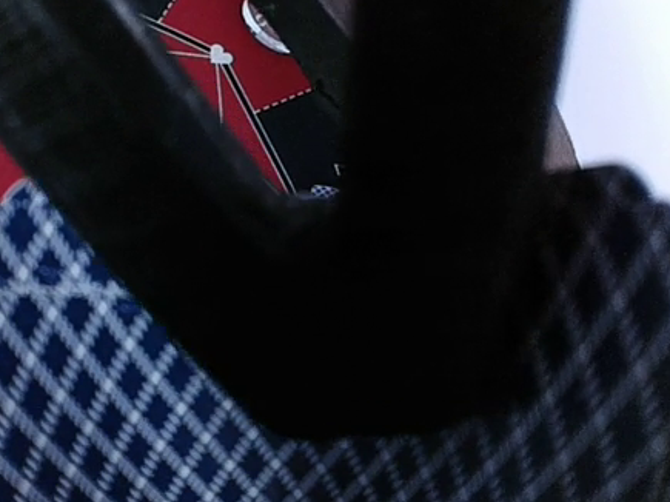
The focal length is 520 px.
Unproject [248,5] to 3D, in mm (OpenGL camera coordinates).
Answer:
(-58, 171, -333)

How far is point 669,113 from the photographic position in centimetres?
43.9

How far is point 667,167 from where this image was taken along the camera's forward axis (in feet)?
1.499

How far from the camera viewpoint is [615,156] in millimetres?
499

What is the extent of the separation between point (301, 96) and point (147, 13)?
117 mm

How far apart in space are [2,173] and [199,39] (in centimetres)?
15.2

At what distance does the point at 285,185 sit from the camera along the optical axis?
31.9cm

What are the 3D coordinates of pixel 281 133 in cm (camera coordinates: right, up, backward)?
(-3.4, 7.5, -32.7)

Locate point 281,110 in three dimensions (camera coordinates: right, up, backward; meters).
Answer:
(-0.034, 0.092, -0.331)

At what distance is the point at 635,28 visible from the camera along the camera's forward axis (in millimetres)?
437

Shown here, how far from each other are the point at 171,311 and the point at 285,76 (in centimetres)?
33.5

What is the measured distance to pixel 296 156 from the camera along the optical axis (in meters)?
0.330

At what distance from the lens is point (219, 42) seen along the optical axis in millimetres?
318

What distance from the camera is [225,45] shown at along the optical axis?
320 mm

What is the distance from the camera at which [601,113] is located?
497 millimetres

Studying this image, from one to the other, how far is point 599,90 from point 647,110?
0.189 feet
